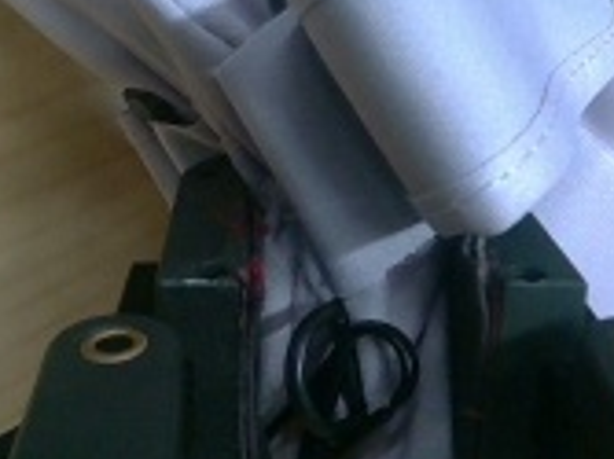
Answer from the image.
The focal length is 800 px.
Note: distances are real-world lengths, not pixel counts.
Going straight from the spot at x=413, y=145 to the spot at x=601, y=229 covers 45mm.
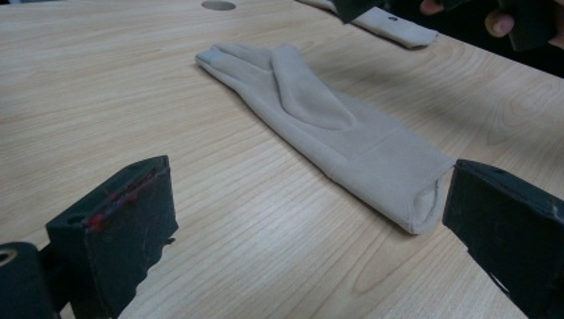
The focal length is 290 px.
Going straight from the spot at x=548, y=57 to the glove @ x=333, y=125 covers 388mm.
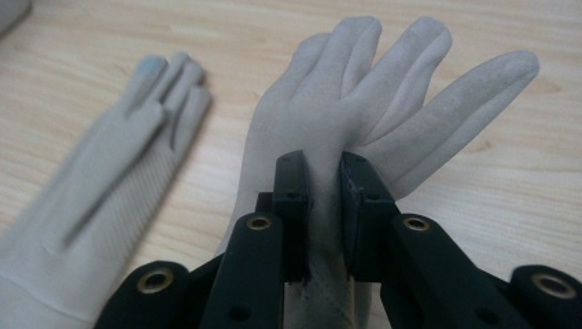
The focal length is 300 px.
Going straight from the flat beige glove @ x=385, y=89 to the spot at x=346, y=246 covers 81mm.
